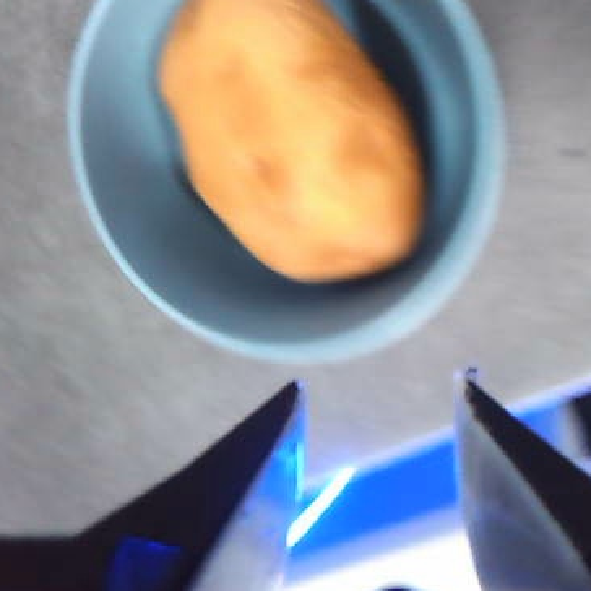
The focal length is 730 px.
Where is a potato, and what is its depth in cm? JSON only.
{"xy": [289, 120], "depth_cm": 20.3}
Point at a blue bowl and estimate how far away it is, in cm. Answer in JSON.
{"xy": [132, 252], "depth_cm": 22.9}
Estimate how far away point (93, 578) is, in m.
0.054
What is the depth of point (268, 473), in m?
0.100
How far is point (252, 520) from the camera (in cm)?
9.3
